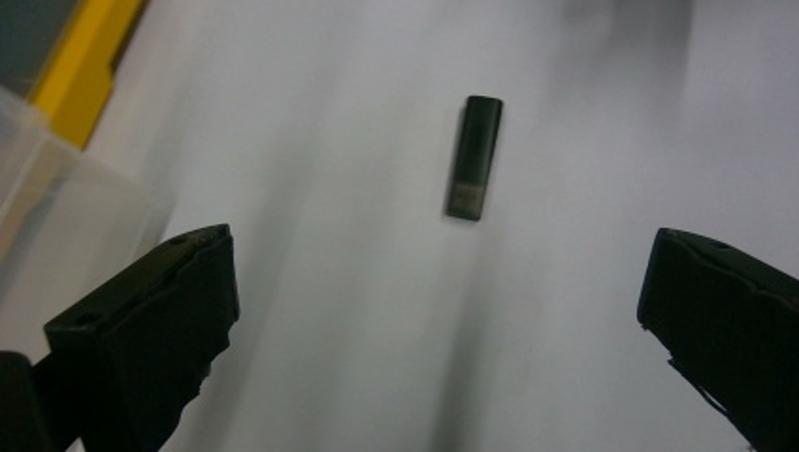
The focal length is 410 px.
width of the stick located at (475, 159):
17 mm
the stick located at (475, 159) depth value:
190 mm
